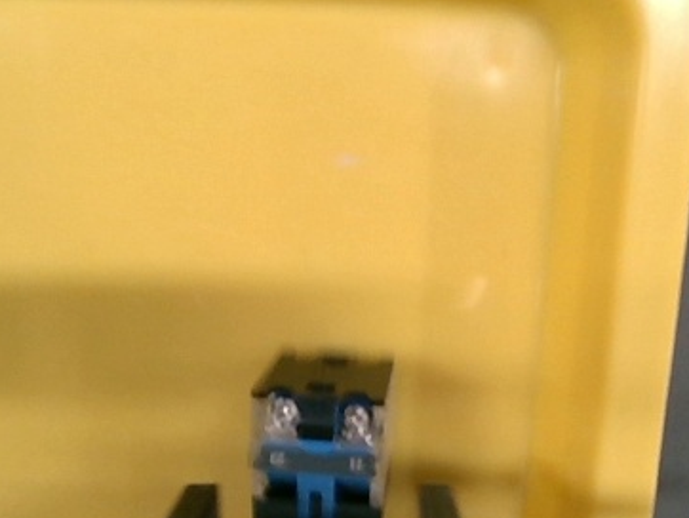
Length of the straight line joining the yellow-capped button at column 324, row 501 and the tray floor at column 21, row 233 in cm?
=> 10.4 cm
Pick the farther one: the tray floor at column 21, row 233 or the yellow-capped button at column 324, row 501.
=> the tray floor
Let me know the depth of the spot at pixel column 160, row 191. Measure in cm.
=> 18.8 cm
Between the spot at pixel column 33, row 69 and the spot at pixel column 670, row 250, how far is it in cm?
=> 15.6 cm
